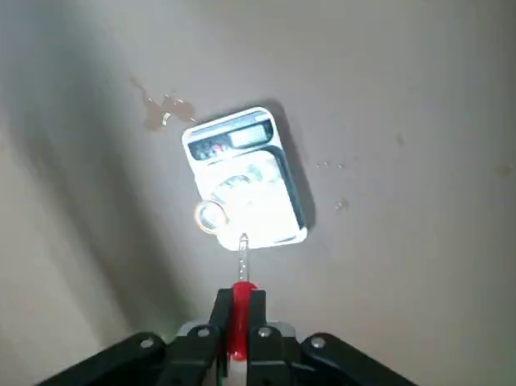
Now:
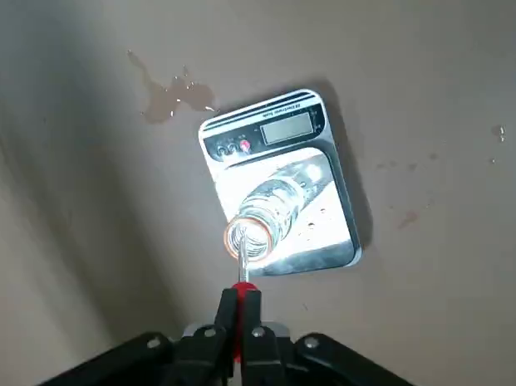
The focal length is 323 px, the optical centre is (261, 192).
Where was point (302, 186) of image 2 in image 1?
[259, 180]
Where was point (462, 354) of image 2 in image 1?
[389, 313]
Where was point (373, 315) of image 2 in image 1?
[321, 283]
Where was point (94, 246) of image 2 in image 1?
[104, 229]
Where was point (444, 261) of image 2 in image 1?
[371, 238]
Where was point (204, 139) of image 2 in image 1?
[188, 144]
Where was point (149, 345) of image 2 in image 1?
on the gripper
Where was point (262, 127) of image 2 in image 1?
[229, 135]
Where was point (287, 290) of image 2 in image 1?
[255, 263]
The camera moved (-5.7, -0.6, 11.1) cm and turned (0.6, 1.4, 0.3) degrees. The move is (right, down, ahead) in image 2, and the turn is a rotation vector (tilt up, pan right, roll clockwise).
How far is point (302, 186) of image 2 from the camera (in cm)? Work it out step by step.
Match in image 1: (259, 180)
Lens distortion: small
Corrected for the turn = (259, 180) rotated by (-0.6, -1.4, -0.3) degrees = (251, 183)
Disparity in x = 251 - 302 = -51 px
Pixels from centre = 251 - 261 = -10 px
Depth = (focal length * move right - pixels from centre * move ahead) / disparity = (323 * (-5.7) - (-10) * 11.1) / (-51) = (-1841.1 - (-111)) / (-51) = -1730.1 / (-51) = 33.9 cm
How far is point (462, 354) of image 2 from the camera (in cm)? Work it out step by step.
Match in image 1: (389, 313)
Lens distortion: small
Corrected for the turn = (389, 313) rotated by (-0.6, -1.4, -0.3) degrees = (381, 315)
Disparity in x = 381 - 462 = -81 px
Pixels from centre = 381 - 261 = 120 px
Depth = (focal length * move right - pixels from centre * move ahead) / disparity = (323 * (-5.7) - 120 * 11.1) / (-81) = (-1841.1 - 1332) / (-81) = -3173.1 / (-81) = 39.2 cm
